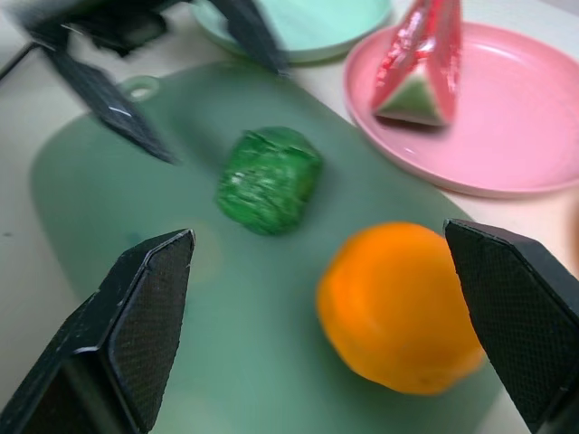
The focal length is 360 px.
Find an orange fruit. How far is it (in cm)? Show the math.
Position in the image: (393, 312)
Edge pixels: (366, 229), (421, 394)
Span in pixels = √((421 - 366)² + (394 - 229)²) = 174 px
Physical span ≈ 6.8 cm
Depth = focal length × physical span / span in pixels = 360 × 6.8 / 174 = 14.1 cm
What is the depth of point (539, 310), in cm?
6.5
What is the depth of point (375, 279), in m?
0.143
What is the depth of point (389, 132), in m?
0.260
